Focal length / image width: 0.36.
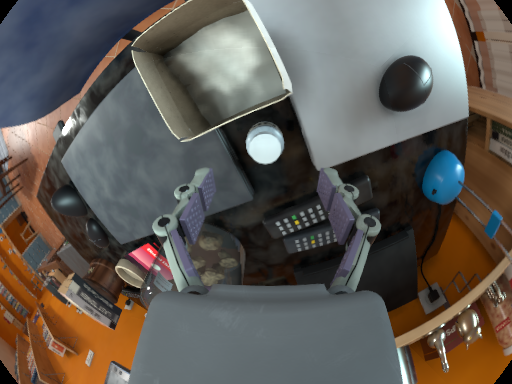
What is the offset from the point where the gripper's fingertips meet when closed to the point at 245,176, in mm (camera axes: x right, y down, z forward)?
(-23, -17, 120)

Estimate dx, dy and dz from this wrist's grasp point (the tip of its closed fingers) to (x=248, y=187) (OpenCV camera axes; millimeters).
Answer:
(-19, -1, 123)

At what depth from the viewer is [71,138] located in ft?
0.77

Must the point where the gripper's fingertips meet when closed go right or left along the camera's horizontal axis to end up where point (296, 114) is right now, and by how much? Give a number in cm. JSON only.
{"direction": "right", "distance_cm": 4.1}

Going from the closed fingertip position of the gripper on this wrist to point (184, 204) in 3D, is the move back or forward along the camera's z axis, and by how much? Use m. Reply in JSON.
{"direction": "back", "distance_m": 0.035}

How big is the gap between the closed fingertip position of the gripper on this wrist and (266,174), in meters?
0.13

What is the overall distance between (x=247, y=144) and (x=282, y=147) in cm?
4.1

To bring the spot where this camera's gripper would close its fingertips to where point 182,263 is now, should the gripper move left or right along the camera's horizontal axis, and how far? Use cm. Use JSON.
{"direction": "left", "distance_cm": 4.0}

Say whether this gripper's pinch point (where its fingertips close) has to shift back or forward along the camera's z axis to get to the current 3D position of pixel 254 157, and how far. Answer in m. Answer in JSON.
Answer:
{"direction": "forward", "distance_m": 0.064}

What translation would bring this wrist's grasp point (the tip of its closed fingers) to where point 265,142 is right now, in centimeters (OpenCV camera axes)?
(0.2, -4.8, 5.4)

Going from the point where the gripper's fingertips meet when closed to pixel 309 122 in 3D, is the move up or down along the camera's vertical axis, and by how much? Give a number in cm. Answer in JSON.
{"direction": "up", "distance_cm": 7.4}

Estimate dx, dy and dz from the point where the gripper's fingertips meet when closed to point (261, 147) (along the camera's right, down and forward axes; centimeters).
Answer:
(-0.2, -4.4, 5.7)

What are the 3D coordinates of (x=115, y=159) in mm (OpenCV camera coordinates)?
(-224, -52, 231)

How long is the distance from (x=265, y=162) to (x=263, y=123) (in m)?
0.05

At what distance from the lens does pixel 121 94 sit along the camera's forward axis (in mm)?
179

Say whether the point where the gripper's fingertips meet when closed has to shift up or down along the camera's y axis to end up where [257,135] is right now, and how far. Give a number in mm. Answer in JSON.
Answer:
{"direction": "up", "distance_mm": 55}

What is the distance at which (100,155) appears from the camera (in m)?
0.23

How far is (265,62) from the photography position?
0.389ft

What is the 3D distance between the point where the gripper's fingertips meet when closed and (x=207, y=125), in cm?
7.5

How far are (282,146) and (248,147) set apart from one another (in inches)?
1.58
